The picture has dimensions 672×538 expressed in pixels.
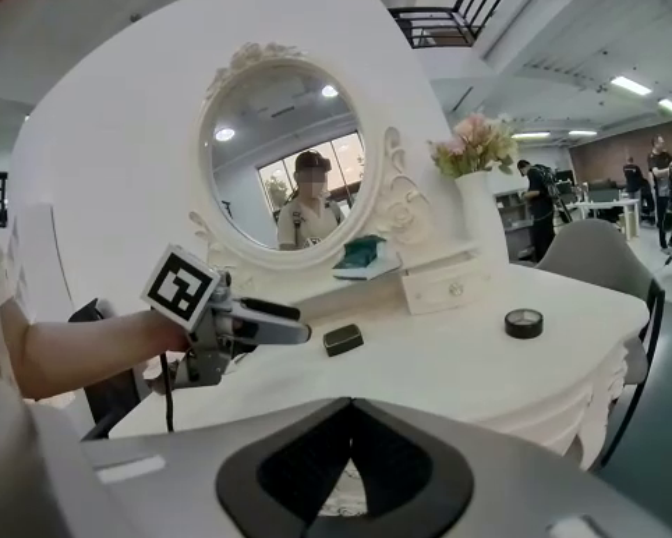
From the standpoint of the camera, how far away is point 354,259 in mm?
444

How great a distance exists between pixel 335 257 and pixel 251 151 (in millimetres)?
4509

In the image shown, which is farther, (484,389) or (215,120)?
(215,120)

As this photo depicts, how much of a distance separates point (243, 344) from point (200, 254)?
0.46 metres

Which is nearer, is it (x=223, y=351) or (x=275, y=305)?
(x=223, y=351)

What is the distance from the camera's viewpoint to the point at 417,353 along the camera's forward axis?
253 mm

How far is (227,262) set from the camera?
0.58m

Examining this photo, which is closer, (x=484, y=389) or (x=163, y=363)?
(x=484, y=389)

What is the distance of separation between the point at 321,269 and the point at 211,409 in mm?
392

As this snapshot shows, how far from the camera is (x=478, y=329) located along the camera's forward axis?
24.7 cm

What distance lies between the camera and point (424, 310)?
356 mm

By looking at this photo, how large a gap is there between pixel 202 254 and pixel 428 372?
65.4 centimetres

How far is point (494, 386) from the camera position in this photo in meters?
0.15

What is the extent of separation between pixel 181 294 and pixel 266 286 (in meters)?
0.40

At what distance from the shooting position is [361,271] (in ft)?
1.23

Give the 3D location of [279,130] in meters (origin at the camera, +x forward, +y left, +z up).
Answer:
(3.830, 1.133, 2.760)

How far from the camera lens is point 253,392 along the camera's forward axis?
0.29m

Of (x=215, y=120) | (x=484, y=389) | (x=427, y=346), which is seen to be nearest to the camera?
(x=484, y=389)

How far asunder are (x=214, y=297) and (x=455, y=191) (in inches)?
23.92

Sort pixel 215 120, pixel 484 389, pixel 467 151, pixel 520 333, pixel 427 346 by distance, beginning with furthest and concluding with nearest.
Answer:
pixel 215 120 > pixel 467 151 > pixel 427 346 > pixel 520 333 > pixel 484 389

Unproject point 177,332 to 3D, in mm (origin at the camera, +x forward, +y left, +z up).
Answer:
(206, 184, -67)

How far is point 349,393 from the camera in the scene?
0.737ft

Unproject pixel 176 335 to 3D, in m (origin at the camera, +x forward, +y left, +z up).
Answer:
(0.205, 0.186, -0.071)
